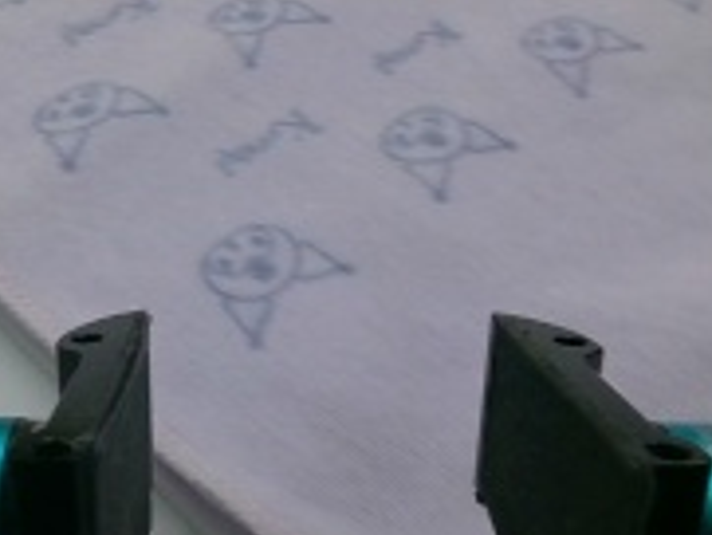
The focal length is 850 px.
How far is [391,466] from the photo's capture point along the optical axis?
151 mm

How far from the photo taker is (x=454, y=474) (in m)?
0.15

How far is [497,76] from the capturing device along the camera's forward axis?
0.751ft

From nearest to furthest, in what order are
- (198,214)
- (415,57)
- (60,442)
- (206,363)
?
1. (60,442)
2. (206,363)
3. (198,214)
4. (415,57)

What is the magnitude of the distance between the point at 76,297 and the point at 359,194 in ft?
0.22

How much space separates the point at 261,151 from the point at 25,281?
0.208 ft

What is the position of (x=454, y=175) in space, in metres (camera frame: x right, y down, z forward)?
(0.022, -0.021, 0.204)

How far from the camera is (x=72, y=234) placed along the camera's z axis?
0.18m

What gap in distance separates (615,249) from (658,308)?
1.8cm

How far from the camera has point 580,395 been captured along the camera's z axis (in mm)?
87

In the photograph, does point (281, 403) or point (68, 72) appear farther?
point (68, 72)

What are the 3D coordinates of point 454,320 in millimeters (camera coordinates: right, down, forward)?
(19, 11, 178)

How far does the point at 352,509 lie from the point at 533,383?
63 mm

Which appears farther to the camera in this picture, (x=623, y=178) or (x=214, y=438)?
(x=623, y=178)

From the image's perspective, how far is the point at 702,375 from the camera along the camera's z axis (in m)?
0.18

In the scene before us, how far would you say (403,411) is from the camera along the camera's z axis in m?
0.16

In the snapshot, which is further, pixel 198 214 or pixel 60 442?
pixel 198 214

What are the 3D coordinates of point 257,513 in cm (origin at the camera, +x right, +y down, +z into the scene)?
(-1.7, 4.2, 14.1)

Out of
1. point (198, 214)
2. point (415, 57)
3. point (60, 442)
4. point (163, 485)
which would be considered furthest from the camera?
point (415, 57)

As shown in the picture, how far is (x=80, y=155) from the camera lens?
193 millimetres

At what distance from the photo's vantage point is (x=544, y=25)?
0.24 metres

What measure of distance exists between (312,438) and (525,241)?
0.07m

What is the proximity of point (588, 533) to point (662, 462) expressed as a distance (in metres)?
0.01
